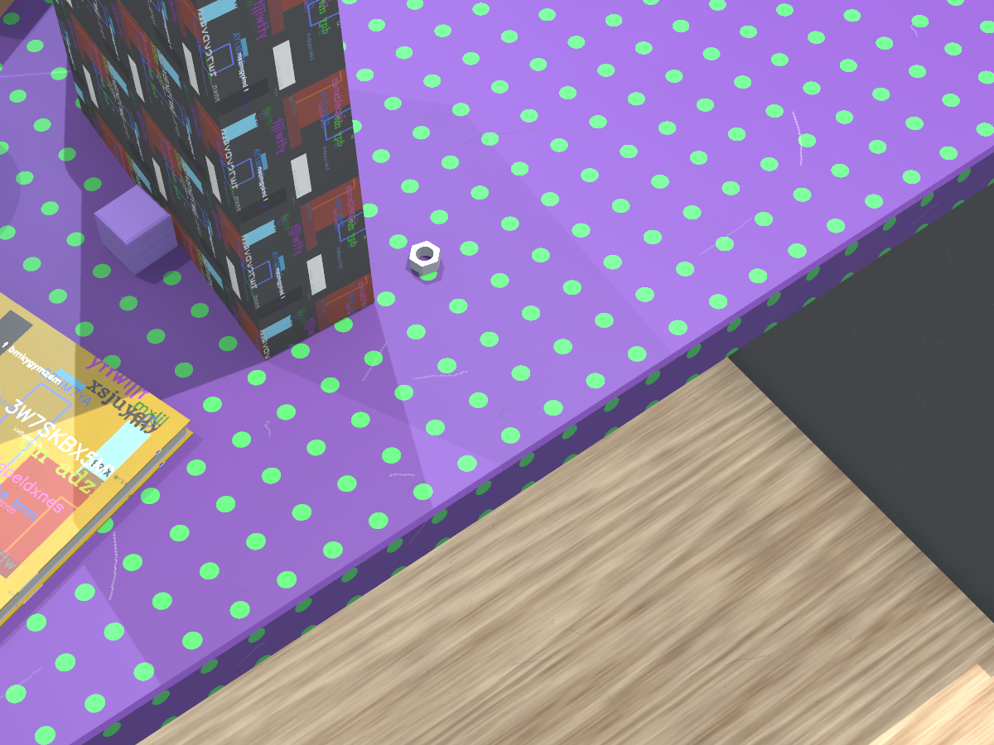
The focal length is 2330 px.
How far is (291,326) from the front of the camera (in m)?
1.025

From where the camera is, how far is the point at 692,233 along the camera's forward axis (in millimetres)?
1066

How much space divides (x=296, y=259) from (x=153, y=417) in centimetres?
9.3

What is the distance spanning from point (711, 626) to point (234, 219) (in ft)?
2.725

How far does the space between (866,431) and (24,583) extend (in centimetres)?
88.0

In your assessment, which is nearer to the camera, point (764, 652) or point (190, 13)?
point (190, 13)

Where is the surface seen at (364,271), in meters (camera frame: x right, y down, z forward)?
(-0.058, -0.044, 1.027)

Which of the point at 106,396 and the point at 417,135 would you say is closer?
the point at 106,396

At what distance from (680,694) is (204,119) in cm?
85.9

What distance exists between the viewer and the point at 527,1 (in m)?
1.152

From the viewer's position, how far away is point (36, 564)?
3.163 feet

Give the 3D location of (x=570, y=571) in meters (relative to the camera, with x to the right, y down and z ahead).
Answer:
(0.054, 0.148, 1.733)

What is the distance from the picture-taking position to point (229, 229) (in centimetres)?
97.1

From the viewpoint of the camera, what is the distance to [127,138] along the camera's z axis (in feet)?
3.476

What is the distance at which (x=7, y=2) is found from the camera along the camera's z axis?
1156 millimetres

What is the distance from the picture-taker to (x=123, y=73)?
39.50 inches

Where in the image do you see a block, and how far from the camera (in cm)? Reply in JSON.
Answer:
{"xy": [136, 229], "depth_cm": 104.5}

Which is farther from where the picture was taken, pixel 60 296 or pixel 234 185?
pixel 60 296
